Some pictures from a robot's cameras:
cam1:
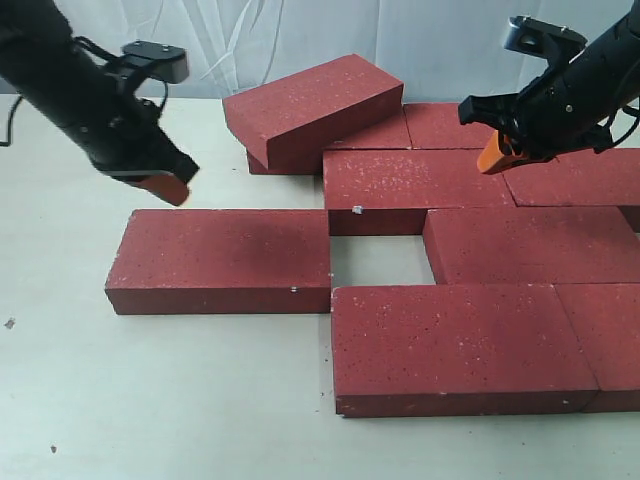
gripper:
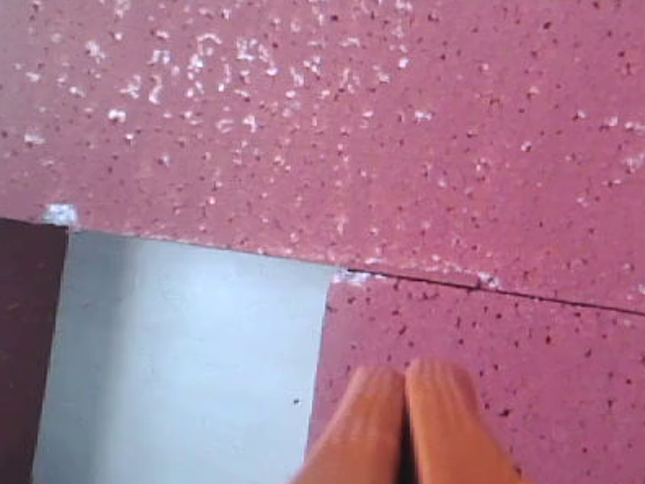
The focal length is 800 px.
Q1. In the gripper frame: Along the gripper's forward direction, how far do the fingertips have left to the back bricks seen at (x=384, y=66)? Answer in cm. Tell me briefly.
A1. Approx. 11.1 centimeters.

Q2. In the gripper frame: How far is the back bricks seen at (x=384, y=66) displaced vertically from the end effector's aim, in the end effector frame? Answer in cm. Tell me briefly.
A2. Roughly 3.4 centimeters up.

